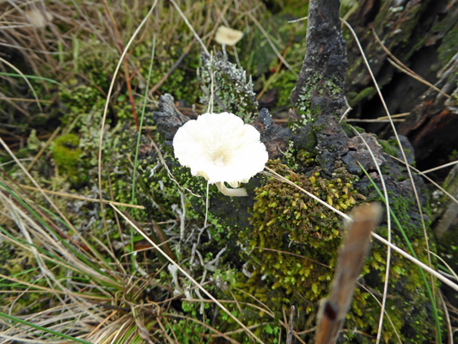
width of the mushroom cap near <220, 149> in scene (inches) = 0.9
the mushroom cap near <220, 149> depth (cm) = 8.4
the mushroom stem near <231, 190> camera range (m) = 0.084
